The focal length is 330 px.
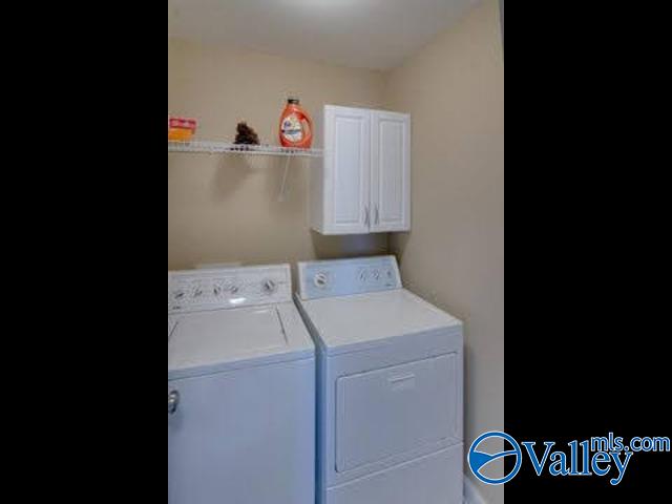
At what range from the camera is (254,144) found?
6.02 ft

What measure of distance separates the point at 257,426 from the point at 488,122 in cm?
165

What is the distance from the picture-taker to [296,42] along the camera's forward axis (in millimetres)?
1935

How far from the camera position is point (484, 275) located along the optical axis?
1.59m

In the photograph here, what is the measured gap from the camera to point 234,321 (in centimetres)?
165

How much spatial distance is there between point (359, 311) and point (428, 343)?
0.42 metres

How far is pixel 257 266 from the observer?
196 cm

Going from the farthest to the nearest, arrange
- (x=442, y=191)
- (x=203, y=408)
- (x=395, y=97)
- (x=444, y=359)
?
1. (x=395, y=97)
2. (x=442, y=191)
3. (x=444, y=359)
4. (x=203, y=408)

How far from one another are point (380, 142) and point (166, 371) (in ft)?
6.00

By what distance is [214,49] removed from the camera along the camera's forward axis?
6.44ft

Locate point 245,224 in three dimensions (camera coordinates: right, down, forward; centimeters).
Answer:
(-58, -18, 211)

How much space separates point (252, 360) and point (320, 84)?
1815 mm

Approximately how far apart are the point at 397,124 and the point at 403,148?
151mm

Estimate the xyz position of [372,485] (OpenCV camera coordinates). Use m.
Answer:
(0.16, 1.00, 1.42)

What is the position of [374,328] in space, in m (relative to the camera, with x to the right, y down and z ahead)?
(0.18, 0.36, 1.55)

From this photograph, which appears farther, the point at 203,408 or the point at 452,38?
the point at 452,38

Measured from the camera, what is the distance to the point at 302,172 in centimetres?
220

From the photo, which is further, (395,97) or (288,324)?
(395,97)

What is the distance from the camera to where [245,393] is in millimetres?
1282

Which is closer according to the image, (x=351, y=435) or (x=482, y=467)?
(x=351, y=435)

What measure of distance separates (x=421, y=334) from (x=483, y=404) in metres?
0.51

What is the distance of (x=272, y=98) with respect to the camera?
2107mm

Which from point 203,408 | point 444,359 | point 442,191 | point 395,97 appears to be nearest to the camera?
point 203,408
